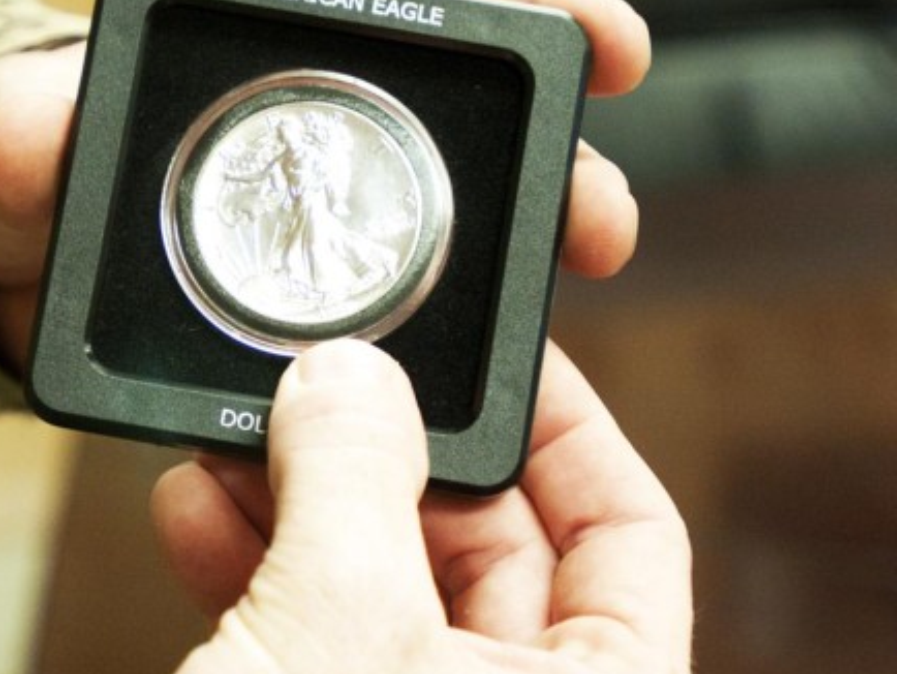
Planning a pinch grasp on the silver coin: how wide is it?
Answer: 4.1 cm
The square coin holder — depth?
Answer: 40.4 cm
